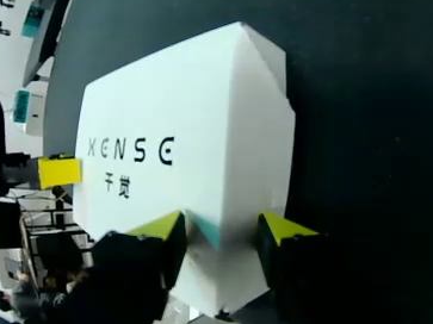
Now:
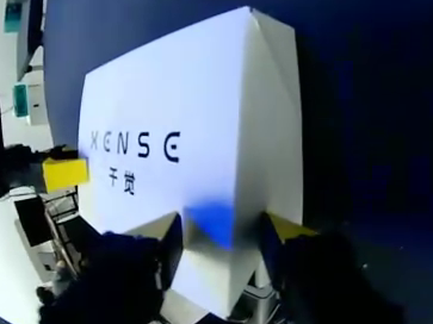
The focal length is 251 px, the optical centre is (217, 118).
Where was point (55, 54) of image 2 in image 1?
[65, 63]
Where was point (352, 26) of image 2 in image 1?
[339, 46]
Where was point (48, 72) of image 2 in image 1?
[53, 81]
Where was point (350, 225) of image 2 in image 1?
hidden
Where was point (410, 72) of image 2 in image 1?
[394, 88]
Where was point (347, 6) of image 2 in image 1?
[336, 28]
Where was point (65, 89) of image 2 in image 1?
[65, 97]
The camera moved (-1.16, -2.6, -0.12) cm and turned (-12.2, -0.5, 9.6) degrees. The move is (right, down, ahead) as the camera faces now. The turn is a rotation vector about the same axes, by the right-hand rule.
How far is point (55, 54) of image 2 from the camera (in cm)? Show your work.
Same point in image 1: (65, 63)
Lens distortion: too large to triangulate
Depth ~ 47.6 cm
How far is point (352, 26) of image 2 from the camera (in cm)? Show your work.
Same point in image 1: (339, 46)
Lens distortion: too large to triangulate
Depth ~ 10.6 cm
